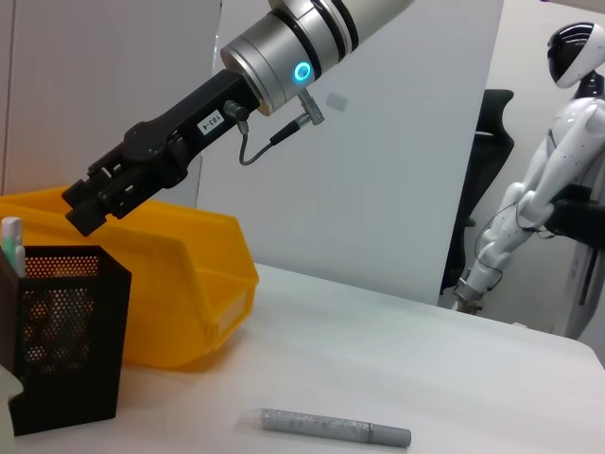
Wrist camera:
* **the spot at x=141, y=159 to the holder at x=61, y=332 straight line:** 0.127 m
* **estimated depth of the holder at x=61, y=332:** 0.378 m
* **distance camera to the spot at x=544, y=249:** 2.521 m
